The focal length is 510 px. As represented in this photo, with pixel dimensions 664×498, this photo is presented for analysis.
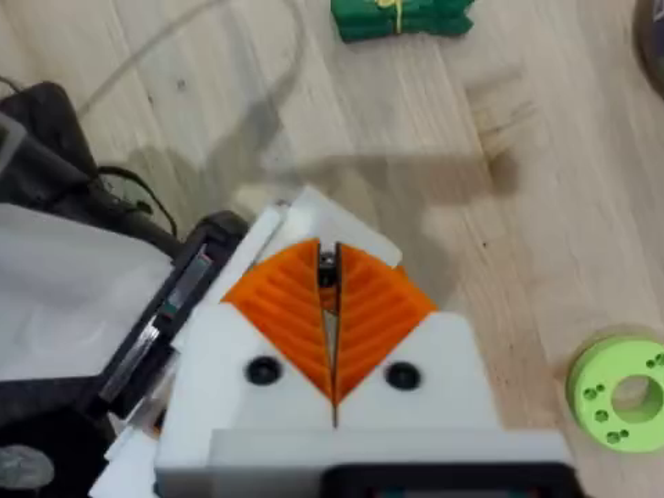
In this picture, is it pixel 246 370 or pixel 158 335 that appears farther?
pixel 158 335

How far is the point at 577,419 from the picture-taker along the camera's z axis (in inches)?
15.53

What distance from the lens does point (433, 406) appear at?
0.363 feet

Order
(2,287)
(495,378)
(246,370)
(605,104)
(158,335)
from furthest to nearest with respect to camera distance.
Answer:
(495,378) > (605,104) > (158,335) > (2,287) > (246,370)

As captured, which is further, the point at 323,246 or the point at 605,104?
the point at 605,104

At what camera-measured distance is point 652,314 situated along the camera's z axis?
1.290ft

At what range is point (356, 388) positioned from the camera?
11.6 centimetres

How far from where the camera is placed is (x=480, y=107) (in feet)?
1.238

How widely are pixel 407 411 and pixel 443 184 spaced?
29.8 centimetres

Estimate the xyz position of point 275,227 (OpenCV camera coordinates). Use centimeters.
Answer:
(-2.3, -0.9, 20.4)

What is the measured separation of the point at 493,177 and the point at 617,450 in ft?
0.792

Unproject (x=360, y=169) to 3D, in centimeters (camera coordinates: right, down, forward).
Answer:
(2.2, -6.1, 38.8)

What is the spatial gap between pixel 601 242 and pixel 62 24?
1.461 ft

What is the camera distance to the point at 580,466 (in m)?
0.412

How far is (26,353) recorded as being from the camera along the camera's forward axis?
0.163 metres

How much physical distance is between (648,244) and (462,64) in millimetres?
196

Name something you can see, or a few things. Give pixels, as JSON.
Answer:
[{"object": "green vegetable", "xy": [408, 17]}]

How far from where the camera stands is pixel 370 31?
0.358 m
